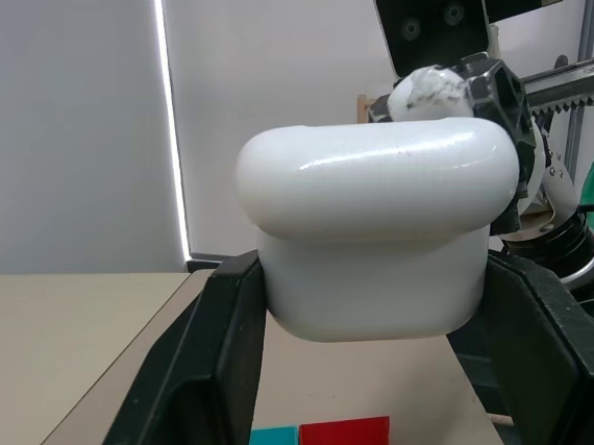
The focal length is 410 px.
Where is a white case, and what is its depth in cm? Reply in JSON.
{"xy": [376, 199], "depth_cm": 7.2}
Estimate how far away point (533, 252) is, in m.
0.286
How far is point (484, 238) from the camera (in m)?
0.085
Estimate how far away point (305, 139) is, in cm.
7.5
